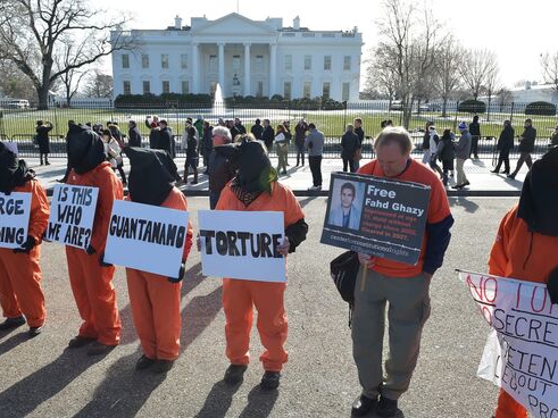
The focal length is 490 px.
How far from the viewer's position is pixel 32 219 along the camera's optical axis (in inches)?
172

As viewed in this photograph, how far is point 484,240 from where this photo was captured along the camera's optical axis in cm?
817

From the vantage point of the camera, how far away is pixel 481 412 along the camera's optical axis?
3569mm

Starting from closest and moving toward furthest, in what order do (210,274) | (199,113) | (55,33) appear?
(210,274)
(199,113)
(55,33)

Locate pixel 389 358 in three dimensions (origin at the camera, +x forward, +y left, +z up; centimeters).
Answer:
(347, -77, -104)

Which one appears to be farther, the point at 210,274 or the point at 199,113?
the point at 199,113

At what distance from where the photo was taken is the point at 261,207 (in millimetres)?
3642

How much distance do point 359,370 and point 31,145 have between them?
22.1 meters

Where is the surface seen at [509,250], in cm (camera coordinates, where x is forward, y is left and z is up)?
(313, -143, -26)

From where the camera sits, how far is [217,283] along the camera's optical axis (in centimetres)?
609

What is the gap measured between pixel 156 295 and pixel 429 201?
84.9 inches

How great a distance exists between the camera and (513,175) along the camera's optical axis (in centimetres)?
1491

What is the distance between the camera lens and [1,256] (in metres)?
4.41

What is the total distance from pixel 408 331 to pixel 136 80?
3235 inches

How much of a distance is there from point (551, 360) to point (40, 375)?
3731 mm

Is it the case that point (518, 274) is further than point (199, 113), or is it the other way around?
point (199, 113)

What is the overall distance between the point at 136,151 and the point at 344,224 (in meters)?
1.71

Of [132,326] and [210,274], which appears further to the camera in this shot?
[132,326]

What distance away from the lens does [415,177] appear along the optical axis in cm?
316

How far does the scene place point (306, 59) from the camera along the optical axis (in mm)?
80094

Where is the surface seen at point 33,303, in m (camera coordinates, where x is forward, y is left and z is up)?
(4.54, 2.31, -0.89)

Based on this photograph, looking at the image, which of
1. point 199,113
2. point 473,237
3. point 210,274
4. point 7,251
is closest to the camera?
point 210,274

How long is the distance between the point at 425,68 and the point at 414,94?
185 cm
